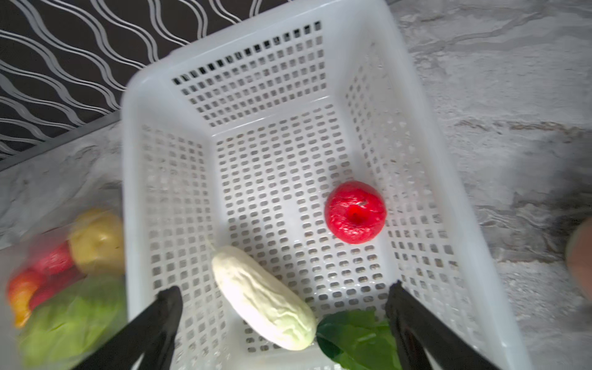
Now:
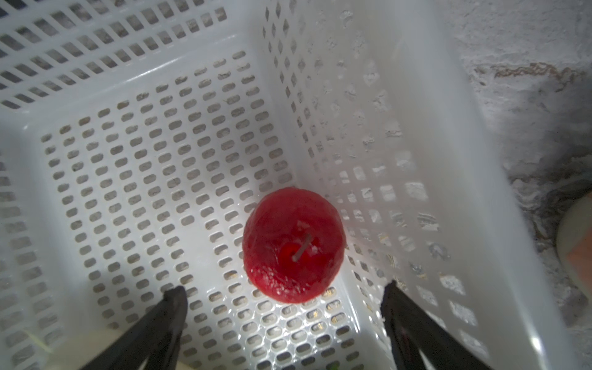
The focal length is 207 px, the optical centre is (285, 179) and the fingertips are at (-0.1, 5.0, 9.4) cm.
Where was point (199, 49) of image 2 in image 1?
[307, 102]
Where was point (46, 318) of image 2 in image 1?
[210, 234]
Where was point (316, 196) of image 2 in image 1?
[370, 186]
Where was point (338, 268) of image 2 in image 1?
[381, 226]
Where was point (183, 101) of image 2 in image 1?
[293, 130]
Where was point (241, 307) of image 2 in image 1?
[313, 255]
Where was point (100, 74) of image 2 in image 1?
[255, 112]
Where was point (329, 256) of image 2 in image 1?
[376, 214]
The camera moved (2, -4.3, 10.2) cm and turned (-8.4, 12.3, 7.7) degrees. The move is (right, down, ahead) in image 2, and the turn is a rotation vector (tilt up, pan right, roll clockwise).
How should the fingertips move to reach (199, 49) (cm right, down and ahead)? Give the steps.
Same point in image 1: (307, 102)
Lens distortion: small
Without the rotation = (307, 102) rotated by (8.4, -12.3, -7.7) degrees = (249, 65)
Disparity in x = 249 - 199 = 50 px
Pixels from centre = 249 - 285 = -36 px
Depth = (focal length · move right - pixels from centre · move ahead) / disparity = (207 · 2 - (-36) · 10.2) / 50 = (414 - (-367.2)) / 50 = 781.2 / 50 = 15.6 cm
Right of the camera ≈ -6.4 cm
Down from the camera ≈ -9.1 cm
From the fingertips = (right, down, depth) - fingertips = (-6.4, -9.1, 15.6) - (-0.1, 5.0, 9.4) = (-6.3, -14.1, 6.2) cm
Would the fingertips close on that exact spot? no
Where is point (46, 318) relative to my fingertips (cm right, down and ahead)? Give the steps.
Same point in image 1: (210, 234)
Lens distortion: small
Without the rotation = (210, 234) rotated by (8.4, -12.3, -7.7) degrees = (165, 220)
Disparity in x = 165 - 46 = 119 px
Pixels from centre = 165 - 285 = -120 px
Depth = (focal length · move right - pixels from centre · move ahead) / disparity = (207 · 2 - (-120) · 10.2) / 119 = (414 - (-1224)) / 119 = 1638 / 119 = 13.8 cm
Right of the camera ≈ -16.0 cm
Down from the camera ≈ 8.8 cm
From the fingertips = (right, down, depth) - fingertips = (-16.0, 8.8, 13.8) - (-0.1, 5.0, 9.4) = (-15.9, 3.8, 4.4) cm
Would the fingertips close on that exact spot? no
